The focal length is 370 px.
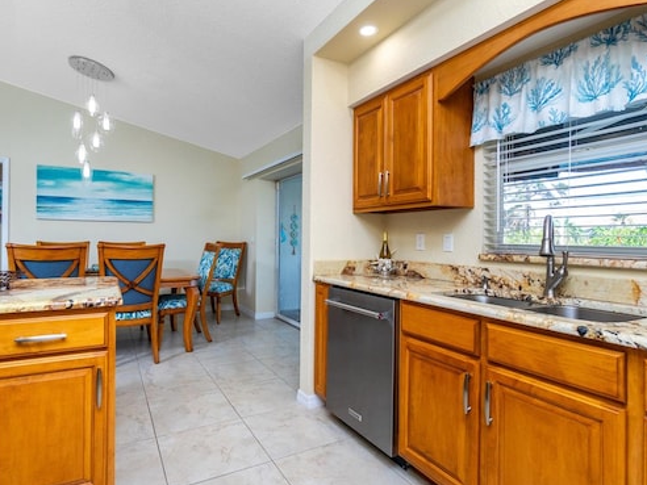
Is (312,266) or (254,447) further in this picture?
(312,266)

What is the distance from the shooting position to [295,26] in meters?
2.54

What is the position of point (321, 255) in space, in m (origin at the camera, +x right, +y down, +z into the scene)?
(-0.02, 0.09, 2.55)

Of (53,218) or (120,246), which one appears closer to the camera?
(120,246)

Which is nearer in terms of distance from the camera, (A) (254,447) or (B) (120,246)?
(A) (254,447)

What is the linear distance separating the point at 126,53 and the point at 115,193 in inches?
84.8

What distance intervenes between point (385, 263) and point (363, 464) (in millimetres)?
1203

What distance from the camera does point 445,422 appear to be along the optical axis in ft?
5.27

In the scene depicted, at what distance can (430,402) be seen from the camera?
168 cm

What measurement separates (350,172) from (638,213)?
1588 millimetres

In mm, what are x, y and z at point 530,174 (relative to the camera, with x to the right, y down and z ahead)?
(1091, -363, 2023)

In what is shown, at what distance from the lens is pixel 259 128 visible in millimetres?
4401

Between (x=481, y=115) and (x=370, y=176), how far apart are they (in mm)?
734

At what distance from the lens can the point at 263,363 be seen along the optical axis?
3.36 meters

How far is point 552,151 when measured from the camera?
6.35 ft

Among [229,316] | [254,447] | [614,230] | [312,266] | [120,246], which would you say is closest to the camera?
[614,230]

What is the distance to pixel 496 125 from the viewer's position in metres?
2.06

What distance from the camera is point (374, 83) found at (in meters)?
2.41

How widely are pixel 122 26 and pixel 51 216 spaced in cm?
279

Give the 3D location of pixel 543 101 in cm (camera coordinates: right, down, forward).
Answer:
(107, -69, 186)

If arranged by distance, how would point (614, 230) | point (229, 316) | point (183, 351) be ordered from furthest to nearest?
point (229, 316)
point (183, 351)
point (614, 230)

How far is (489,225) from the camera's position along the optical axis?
2.16 meters

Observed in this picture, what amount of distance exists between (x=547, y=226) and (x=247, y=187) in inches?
172
